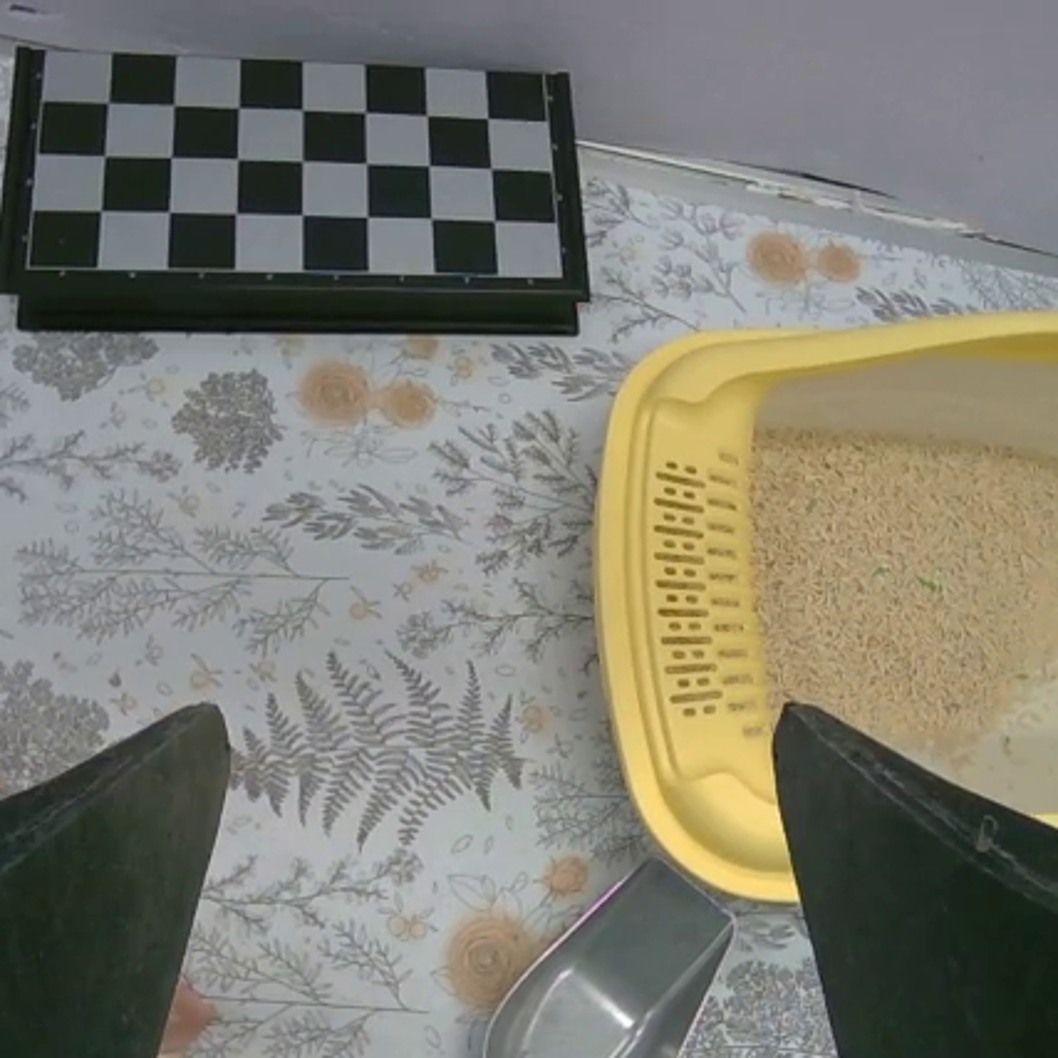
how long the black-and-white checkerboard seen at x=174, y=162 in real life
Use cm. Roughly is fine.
Around 29 centimetres long.

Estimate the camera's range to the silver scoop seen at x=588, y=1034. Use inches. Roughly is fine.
19 inches.

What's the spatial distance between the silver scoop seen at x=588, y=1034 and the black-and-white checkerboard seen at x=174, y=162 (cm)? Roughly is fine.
Roughly 51 centimetres in a straight line.

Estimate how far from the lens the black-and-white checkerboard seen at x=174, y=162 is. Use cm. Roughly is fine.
Looks like 53 centimetres.

